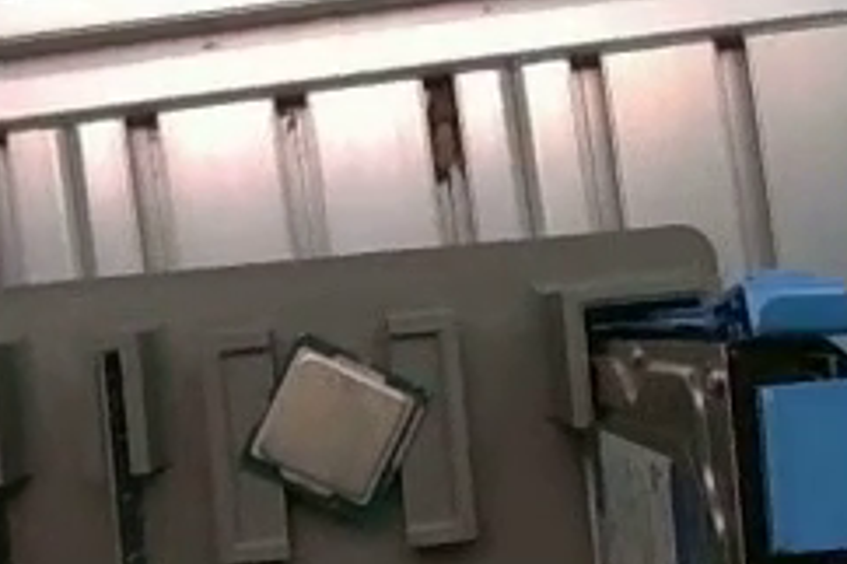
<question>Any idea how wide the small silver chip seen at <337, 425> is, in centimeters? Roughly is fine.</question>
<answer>4 centimeters.</answer>
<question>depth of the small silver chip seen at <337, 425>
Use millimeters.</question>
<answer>350 millimeters.</answer>
